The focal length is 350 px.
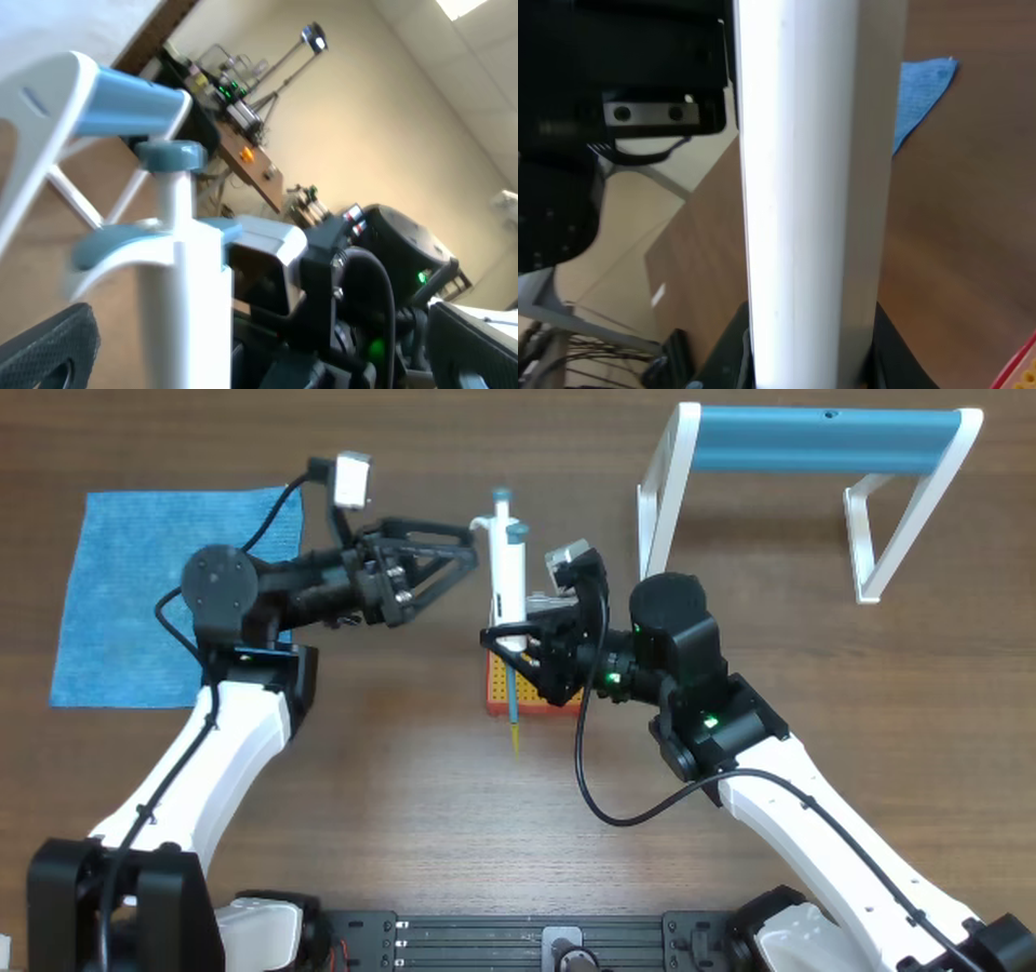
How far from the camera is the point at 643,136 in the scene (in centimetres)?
14.3

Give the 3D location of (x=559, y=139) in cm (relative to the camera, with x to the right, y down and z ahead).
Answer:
(-7.5, -1.9, 12.8)

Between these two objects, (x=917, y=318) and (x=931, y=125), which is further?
(x=931, y=125)

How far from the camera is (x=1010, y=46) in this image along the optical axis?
40.7 centimetres

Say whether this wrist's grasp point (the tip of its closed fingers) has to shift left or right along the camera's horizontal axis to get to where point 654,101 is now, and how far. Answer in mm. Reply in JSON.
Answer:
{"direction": "left", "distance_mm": 56}

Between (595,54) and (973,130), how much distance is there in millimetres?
384

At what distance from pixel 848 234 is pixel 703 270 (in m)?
0.623

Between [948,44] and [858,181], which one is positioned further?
[948,44]

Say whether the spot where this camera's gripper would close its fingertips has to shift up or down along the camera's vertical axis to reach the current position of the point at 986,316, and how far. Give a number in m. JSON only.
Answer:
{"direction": "down", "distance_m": 0.066}

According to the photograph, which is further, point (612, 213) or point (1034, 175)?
point (612, 213)

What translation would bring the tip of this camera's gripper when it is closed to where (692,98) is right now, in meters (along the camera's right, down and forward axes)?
(-0.044, -0.075, 0.055)

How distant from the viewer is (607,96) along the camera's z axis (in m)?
0.135

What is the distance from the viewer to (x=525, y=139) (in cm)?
12.2

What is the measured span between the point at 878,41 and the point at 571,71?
11.7 centimetres

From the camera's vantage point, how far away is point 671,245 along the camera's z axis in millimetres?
810

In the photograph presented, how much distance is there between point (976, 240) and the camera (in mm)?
317

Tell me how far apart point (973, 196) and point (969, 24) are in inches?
11.51

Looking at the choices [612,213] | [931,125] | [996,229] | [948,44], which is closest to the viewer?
[996,229]

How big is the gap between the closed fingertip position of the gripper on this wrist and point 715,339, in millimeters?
468

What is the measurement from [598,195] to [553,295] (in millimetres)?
787

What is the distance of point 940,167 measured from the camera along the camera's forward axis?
390mm

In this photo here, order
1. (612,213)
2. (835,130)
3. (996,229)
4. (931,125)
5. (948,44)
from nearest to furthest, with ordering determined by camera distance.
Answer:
(835,130) < (996,229) < (931,125) < (948,44) < (612,213)

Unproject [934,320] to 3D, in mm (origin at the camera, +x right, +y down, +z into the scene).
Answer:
(144, 114, 307)

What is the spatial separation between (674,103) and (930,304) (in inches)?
11.32

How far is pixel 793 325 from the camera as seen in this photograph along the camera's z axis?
64 mm

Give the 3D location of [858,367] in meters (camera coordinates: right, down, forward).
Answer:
(0.017, 0.036, 0.072)

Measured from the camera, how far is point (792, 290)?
62 mm
